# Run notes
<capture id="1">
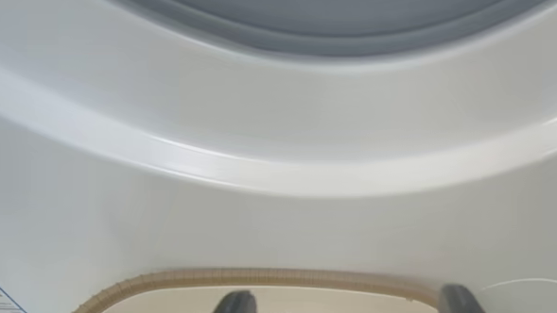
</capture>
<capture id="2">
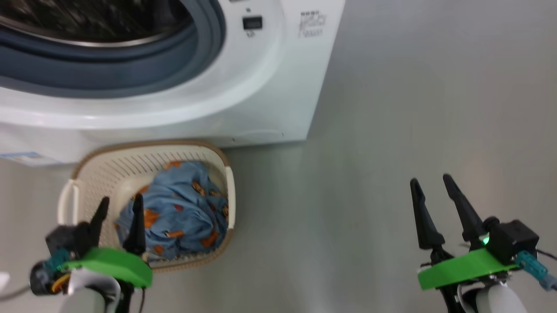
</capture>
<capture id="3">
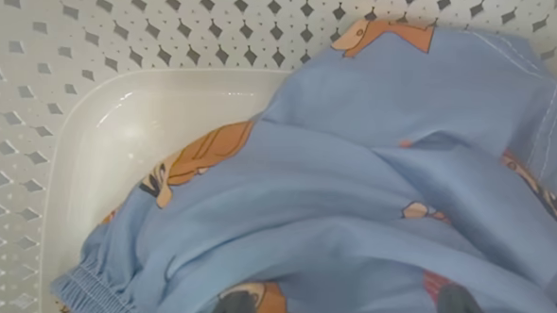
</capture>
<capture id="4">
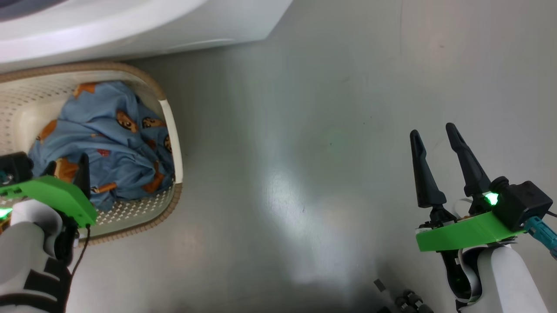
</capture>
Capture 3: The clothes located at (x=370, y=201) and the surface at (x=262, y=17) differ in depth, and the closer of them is the clothes located at (x=370, y=201).
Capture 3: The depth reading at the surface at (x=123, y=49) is 0.19 m.
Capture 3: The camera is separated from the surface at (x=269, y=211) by 0.13 m.
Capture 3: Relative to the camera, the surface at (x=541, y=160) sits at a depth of 0.14 m.
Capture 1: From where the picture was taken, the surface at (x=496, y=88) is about 0.22 m away.
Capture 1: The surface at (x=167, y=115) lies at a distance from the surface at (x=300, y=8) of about 0.09 m.
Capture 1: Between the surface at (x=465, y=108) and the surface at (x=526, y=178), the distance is 0.06 m.
